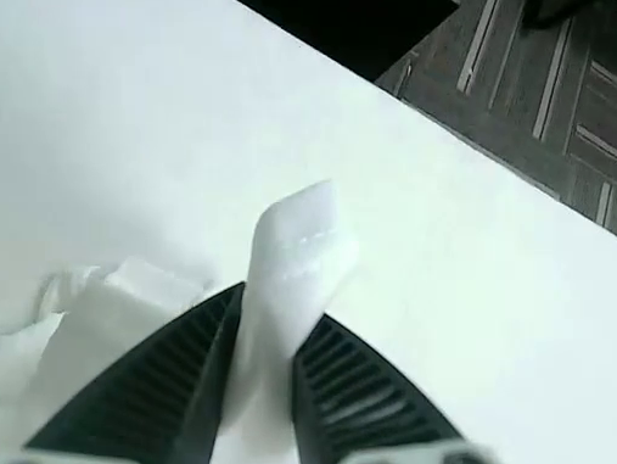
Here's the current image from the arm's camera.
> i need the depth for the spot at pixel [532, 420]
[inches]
The camera is 13.5 in from the spot at pixel [532, 420].
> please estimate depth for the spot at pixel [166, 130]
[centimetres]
31.0 cm from the camera.
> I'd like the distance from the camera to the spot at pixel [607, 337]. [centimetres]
It's about 37.9 cm away.
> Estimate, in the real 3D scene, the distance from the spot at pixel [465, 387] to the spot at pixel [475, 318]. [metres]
It comes to 0.043 m.
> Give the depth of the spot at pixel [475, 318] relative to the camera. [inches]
It's roughly 13.7 in from the lens.
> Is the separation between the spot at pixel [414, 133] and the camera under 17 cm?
no
